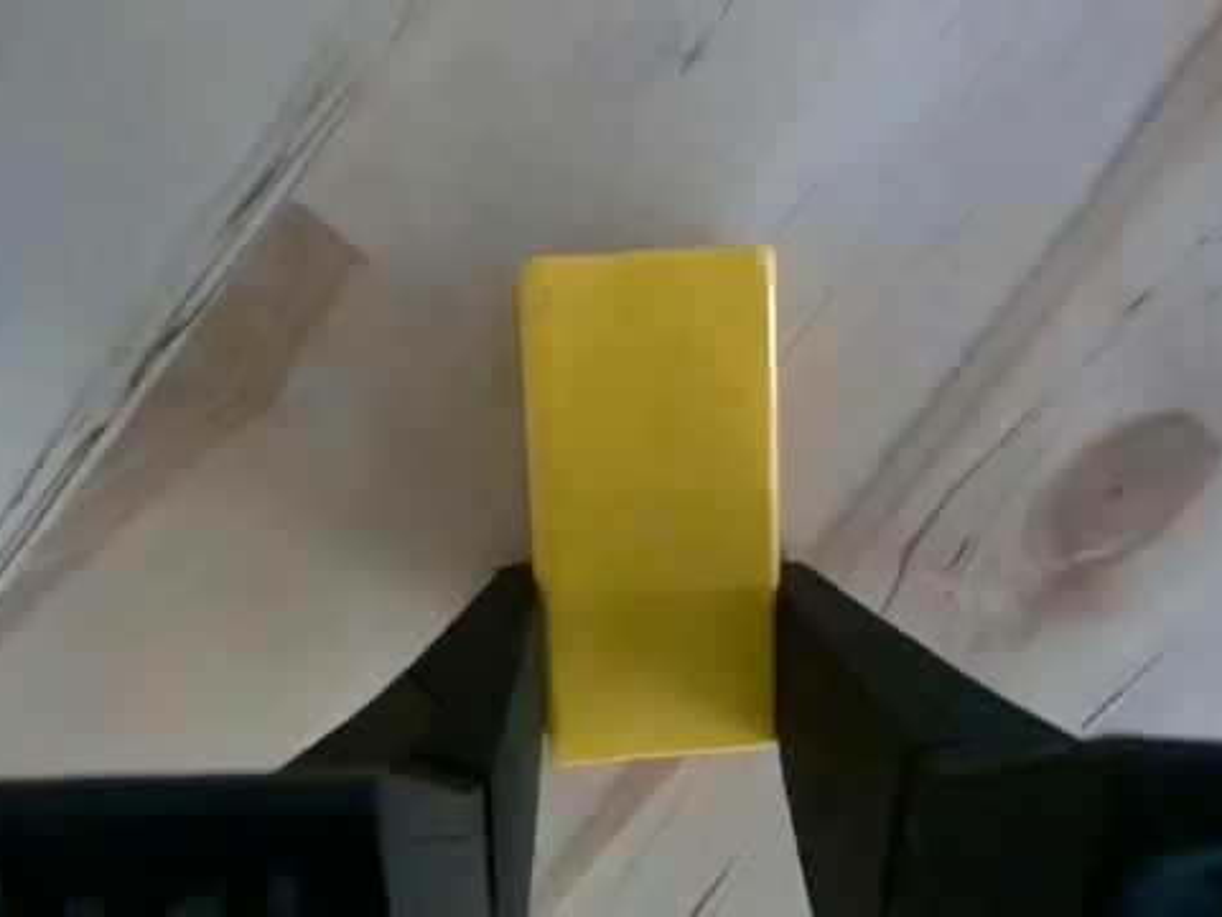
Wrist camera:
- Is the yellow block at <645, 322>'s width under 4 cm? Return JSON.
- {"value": true}
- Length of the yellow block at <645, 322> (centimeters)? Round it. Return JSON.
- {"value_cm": 6}
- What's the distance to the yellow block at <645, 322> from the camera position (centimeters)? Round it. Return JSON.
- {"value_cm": 9}
